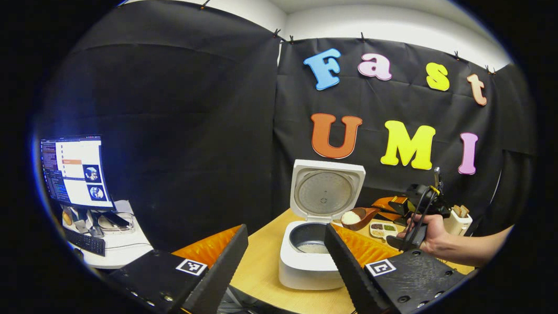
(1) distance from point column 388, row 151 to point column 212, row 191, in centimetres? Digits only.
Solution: 101.0
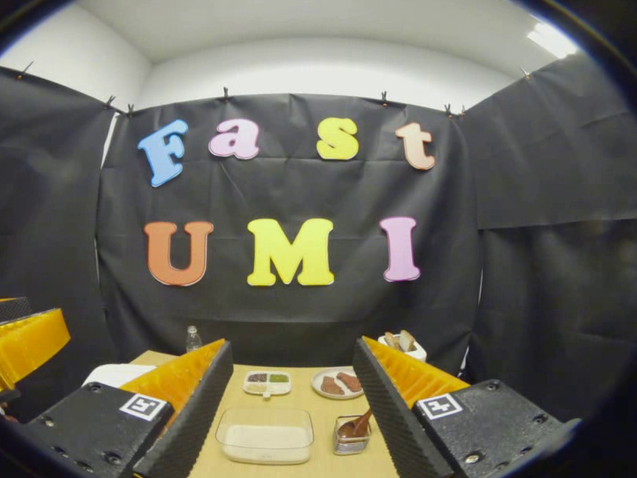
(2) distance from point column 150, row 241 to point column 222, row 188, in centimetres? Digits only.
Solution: 42.5
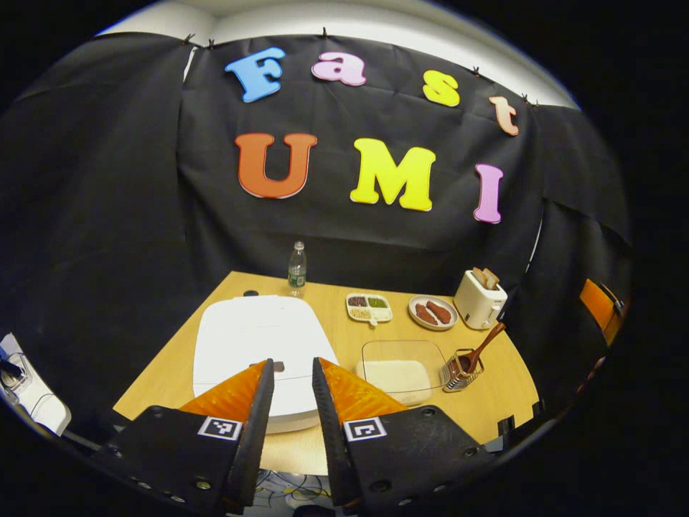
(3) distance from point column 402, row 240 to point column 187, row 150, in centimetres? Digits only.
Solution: 99.1
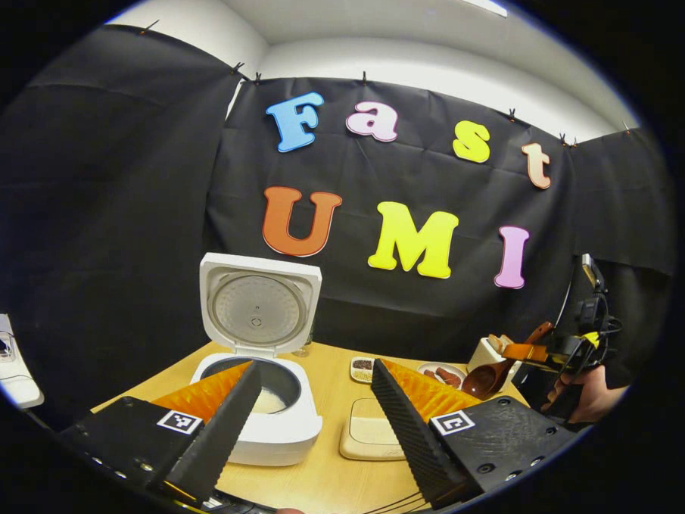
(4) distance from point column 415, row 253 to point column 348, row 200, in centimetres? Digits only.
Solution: 34.6
